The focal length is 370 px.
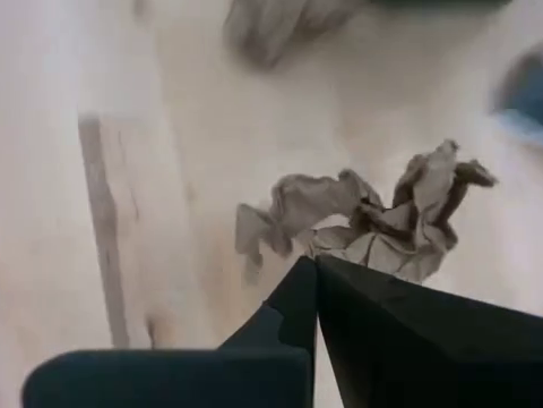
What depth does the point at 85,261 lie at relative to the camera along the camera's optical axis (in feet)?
0.578

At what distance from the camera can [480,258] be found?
0.212m

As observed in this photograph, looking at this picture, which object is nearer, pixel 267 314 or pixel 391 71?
pixel 267 314

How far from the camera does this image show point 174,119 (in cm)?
19.4

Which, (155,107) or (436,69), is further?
(436,69)

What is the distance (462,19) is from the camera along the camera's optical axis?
0.779 feet

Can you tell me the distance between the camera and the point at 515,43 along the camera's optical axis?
0.242 m

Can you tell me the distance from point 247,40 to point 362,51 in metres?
0.070

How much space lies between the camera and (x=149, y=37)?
19.9 cm

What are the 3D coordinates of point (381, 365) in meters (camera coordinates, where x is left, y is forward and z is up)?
(-0.019, 0.061, -0.027)

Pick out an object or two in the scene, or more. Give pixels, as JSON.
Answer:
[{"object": "crumpled brown paper wad", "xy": [373, 227]}]

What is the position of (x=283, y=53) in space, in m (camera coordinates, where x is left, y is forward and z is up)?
(-0.007, 0.211, 0.086)

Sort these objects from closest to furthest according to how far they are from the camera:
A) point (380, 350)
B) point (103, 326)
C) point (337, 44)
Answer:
1. point (380, 350)
2. point (103, 326)
3. point (337, 44)

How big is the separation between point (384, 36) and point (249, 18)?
8.6 cm

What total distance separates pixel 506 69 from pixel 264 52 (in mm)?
162

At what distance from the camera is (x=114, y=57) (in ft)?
0.637

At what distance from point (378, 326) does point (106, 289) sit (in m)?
0.151

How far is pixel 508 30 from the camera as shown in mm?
243
